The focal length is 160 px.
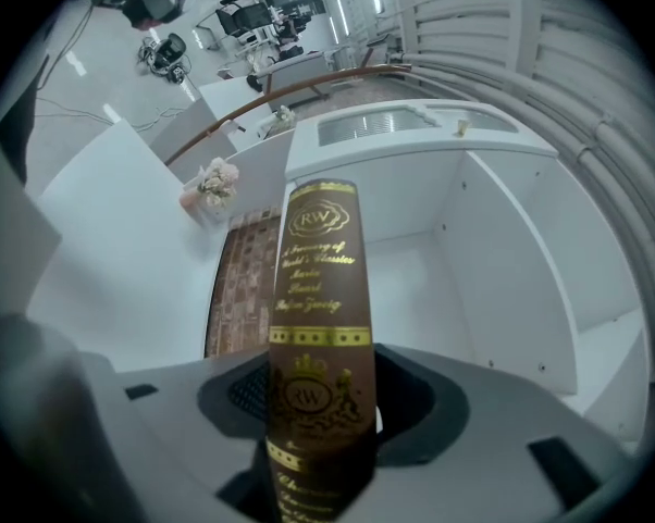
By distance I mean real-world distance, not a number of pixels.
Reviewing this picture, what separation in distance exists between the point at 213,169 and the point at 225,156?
77.7 cm

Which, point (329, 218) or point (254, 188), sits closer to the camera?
point (329, 218)

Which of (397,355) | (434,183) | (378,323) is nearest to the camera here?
(397,355)

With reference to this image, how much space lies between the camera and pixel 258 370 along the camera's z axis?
70 mm

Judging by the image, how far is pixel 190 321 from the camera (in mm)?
453

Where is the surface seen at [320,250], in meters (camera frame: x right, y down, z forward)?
(-0.004, -0.006, 0.090)

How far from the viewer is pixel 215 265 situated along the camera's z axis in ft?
1.866

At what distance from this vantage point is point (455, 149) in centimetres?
20.3

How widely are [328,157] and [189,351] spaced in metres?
0.679

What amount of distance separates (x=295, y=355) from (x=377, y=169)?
0.936 feet

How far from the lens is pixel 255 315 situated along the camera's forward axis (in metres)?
0.514

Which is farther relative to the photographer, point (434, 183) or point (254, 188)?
point (254, 188)

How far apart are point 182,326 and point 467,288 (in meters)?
0.806

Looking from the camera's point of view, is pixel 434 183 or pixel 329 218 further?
pixel 434 183

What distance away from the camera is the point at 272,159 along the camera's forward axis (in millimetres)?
478

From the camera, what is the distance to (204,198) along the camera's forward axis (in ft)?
1.691

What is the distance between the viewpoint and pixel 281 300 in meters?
0.089

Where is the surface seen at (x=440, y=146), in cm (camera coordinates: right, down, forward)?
(18.4, -19.0, 20.4)

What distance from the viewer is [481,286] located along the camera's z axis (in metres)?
0.235

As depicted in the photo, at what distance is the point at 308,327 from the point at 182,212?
2.345ft

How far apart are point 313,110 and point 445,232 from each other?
6.279 feet

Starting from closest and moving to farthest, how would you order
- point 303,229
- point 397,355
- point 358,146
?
point 397,355 → point 303,229 → point 358,146

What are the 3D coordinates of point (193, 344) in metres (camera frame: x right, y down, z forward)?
(-0.456, 0.279, 0.430)
